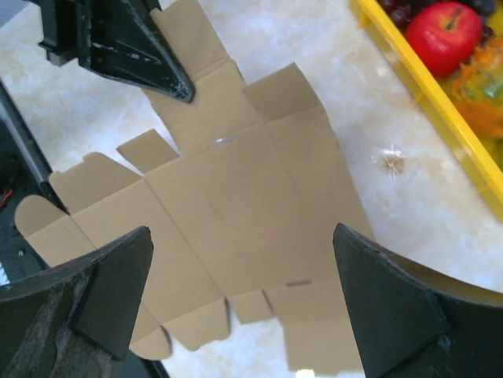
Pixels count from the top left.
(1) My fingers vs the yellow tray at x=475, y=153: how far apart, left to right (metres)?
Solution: 0.228 m right.
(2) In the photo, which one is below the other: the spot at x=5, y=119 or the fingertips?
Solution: The fingertips.
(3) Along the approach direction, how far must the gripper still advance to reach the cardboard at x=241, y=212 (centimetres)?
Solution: 9.3 cm.
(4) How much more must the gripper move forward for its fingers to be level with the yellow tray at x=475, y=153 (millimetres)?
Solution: 142 mm.
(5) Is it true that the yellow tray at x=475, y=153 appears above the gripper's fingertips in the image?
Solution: Yes.
